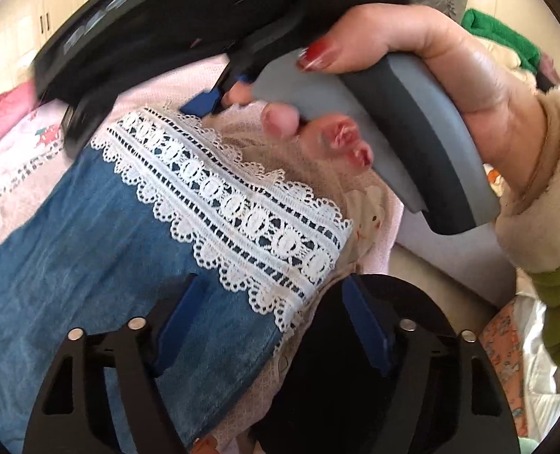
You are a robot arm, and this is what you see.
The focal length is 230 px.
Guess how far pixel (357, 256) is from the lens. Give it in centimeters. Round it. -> 19 cm
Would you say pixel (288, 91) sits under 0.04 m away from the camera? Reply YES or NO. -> NO
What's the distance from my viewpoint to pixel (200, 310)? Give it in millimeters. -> 101 mm
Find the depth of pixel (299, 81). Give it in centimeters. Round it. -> 8 cm
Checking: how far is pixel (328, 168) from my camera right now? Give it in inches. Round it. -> 7 in
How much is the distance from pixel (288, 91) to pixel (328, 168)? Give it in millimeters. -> 112 mm
